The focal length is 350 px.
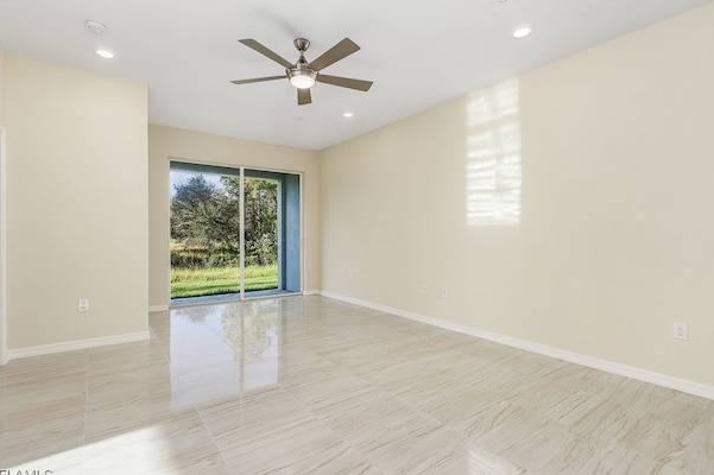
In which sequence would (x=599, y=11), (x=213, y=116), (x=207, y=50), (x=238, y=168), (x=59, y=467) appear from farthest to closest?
(x=238, y=168) > (x=213, y=116) > (x=207, y=50) > (x=599, y=11) > (x=59, y=467)

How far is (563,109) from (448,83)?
3.85 feet

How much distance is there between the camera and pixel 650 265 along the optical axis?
2.76 m

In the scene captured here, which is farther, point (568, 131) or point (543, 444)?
point (568, 131)

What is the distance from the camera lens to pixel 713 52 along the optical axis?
8.14 ft

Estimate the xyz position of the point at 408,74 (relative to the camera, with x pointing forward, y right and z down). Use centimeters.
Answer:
(353, 52, -167)

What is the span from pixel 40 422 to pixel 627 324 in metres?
4.25

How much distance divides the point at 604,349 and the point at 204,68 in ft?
14.7

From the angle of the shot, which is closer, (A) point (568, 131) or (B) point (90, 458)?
(B) point (90, 458)

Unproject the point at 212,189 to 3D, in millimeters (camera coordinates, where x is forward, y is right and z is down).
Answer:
(5792, -2459, -815)

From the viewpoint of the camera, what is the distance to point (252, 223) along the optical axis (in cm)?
618

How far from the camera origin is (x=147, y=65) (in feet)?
10.8

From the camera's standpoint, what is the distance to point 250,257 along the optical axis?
6155mm

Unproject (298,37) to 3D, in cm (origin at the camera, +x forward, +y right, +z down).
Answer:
(282, -48, -165)

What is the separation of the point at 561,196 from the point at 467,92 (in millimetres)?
1620

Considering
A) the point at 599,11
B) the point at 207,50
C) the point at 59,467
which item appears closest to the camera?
the point at 59,467

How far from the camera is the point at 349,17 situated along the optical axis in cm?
258

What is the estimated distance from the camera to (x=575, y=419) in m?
2.20

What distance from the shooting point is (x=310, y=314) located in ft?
16.5

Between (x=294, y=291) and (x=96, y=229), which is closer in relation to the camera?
(x=96, y=229)

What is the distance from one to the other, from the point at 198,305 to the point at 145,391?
10.3ft

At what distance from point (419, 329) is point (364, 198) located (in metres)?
2.36

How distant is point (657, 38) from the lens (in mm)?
2712
